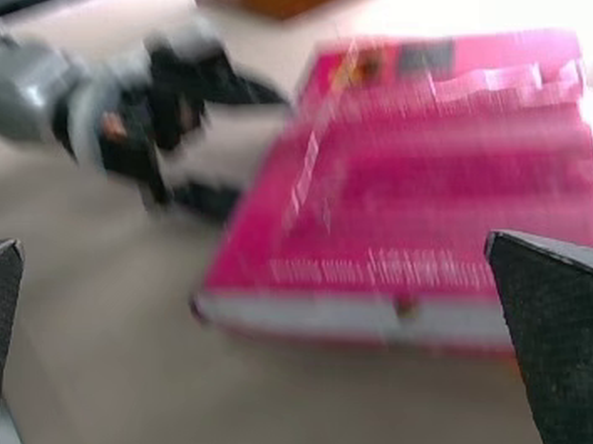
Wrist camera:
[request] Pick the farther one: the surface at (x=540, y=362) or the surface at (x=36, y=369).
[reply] The surface at (x=36, y=369)
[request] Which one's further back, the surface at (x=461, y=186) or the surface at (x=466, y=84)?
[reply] The surface at (x=466, y=84)
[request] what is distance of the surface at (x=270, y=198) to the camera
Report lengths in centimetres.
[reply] 32.4 cm
